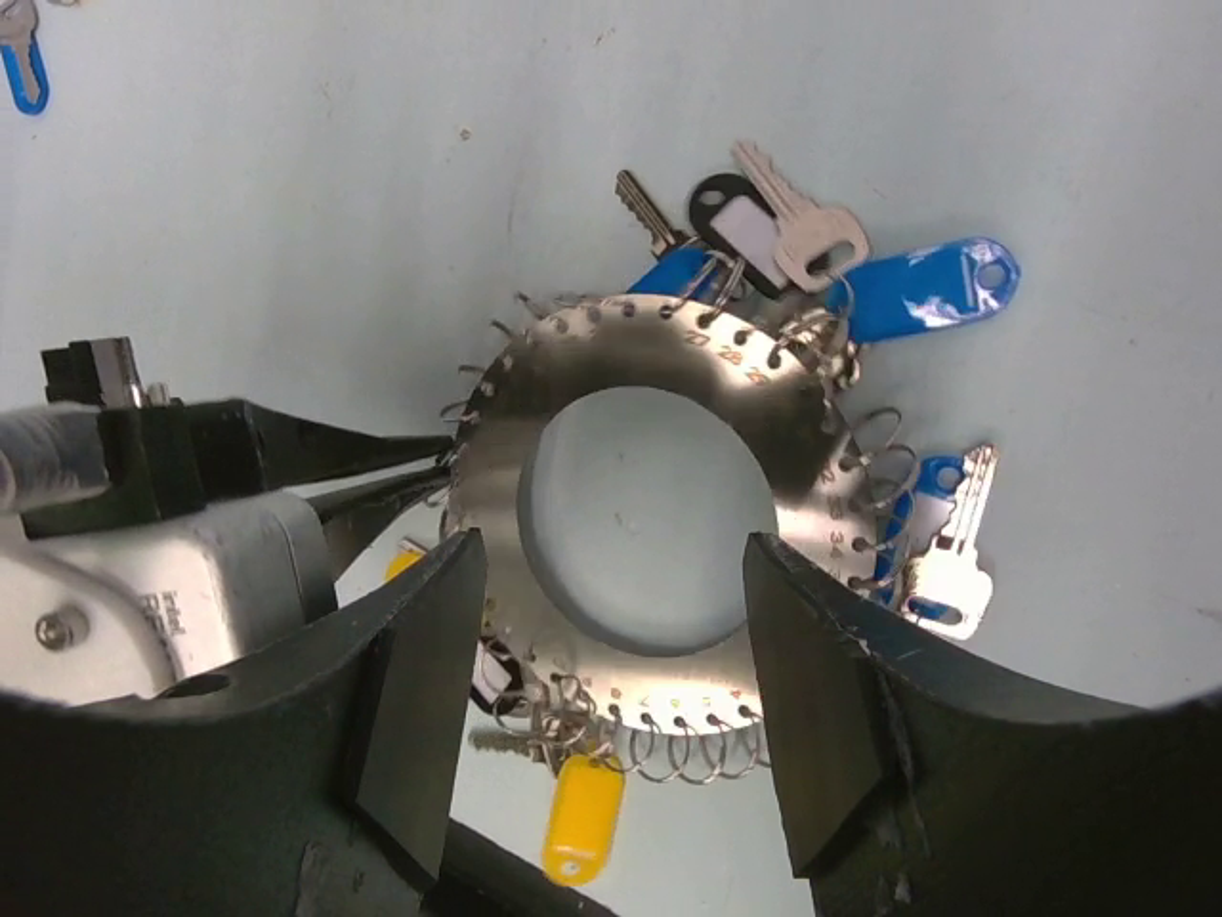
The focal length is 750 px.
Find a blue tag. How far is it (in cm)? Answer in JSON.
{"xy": [676, 268], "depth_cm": 23.0}
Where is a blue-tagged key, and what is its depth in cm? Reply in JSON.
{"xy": [948, 285], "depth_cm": 19.5}
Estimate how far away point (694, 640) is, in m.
0.241
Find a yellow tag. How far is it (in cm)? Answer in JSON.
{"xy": [587, 797], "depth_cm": 25.4}
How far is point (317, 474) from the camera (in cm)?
19.5
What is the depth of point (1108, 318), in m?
0.188
